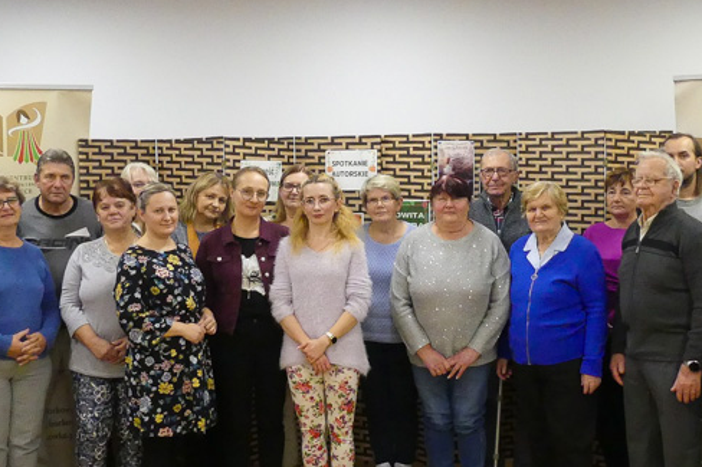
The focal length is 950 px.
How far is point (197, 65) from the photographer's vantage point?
20.5 feet

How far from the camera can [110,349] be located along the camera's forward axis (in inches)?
158

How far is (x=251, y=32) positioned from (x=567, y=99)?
2.08 meters

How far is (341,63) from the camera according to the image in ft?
20.3

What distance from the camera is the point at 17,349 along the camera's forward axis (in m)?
3.92

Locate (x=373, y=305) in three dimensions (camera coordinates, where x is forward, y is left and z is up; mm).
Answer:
(4477, -105, -339)

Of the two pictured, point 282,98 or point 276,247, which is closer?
point 276,247

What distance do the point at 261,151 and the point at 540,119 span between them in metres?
1.80

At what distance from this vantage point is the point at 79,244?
4.25 metres

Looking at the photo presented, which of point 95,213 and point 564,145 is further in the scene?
point 564,145

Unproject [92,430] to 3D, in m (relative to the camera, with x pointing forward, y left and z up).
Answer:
(4.15, 1.13, -0.86)

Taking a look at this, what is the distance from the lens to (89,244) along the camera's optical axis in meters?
4.14

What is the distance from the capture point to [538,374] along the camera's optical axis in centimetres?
416

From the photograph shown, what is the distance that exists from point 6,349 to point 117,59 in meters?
2.89

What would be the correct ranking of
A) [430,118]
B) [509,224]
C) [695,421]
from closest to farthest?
[695,421]
[509,224]
[430,118]

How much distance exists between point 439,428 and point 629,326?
39.4 inches

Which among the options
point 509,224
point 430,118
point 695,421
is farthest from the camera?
point 430,118

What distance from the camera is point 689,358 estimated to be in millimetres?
3759

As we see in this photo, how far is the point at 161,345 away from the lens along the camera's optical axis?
12.7 feet

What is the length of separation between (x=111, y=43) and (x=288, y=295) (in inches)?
115

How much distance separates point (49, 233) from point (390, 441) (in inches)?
75.2

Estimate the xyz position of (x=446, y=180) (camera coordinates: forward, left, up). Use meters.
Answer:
(4.22, -0.42, 0.23)

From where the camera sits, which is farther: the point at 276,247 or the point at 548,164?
the point at 548,164
